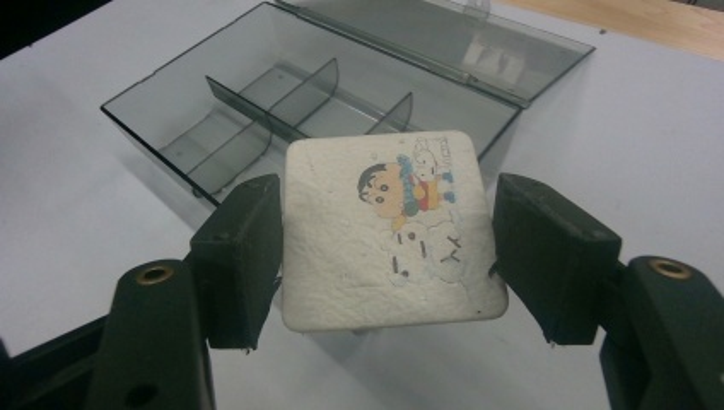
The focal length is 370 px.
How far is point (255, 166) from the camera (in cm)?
21.9
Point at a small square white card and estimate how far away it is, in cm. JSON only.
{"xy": [390, 243], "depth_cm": 9.0}
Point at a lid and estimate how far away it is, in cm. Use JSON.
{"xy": [496, 55], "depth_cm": 25.8}
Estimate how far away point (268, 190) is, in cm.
8.7
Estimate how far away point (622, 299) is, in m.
0.066
